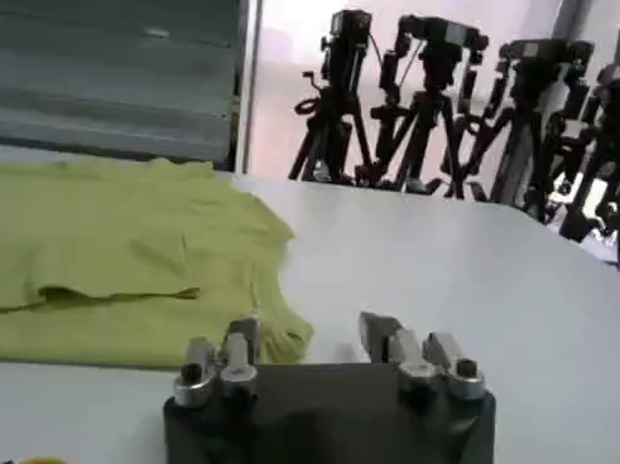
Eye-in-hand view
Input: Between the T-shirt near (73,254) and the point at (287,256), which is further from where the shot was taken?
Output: The point at (287,256)
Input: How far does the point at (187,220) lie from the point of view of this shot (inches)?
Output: 14.5 inches
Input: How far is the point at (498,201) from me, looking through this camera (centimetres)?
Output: 122.0 centimetres
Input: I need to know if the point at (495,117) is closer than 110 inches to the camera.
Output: Yep
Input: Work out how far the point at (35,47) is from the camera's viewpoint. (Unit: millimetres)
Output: 1182 millimetres
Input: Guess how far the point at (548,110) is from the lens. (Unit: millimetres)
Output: 1164 millimetres
